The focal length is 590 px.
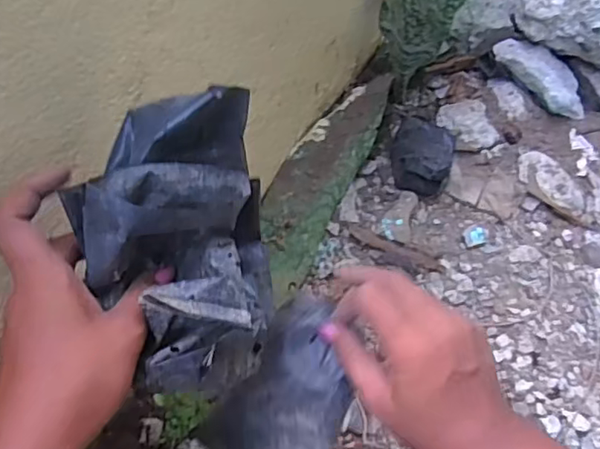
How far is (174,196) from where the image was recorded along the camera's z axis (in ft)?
1.01

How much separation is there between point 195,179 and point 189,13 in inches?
6.77

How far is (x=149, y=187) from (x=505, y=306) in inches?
19.98

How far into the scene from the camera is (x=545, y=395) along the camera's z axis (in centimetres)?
61.7

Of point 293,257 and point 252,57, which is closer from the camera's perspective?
point 252,57

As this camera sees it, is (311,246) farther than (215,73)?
Yes

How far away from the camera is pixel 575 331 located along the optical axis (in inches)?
26.50

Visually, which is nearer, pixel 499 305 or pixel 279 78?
pixel 279 78

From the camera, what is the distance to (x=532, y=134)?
0.85 m

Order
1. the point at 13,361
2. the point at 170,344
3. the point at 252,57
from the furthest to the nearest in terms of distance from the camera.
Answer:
the point at 252,57 > the point at 170,344 > the point at 13,361

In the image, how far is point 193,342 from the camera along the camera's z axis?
11.63 inches

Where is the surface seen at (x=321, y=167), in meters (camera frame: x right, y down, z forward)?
(0.027, -0.071, 0.724)

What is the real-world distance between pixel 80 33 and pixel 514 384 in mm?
528

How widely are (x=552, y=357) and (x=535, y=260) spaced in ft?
0.42

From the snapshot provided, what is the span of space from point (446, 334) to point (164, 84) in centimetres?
26.0

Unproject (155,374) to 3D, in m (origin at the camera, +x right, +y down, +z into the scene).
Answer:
(-0.069, 0.071, 0.291)

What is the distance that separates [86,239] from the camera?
0.926 feet

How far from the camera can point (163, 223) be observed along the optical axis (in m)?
0.28

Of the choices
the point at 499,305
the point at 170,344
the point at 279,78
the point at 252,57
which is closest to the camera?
the point at 170,344

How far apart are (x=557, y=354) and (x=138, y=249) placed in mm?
519

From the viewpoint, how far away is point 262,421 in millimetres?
387

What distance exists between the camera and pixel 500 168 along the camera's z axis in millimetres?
820

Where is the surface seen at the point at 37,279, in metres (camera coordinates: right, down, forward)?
(-0.116, 0.024, 0.269)
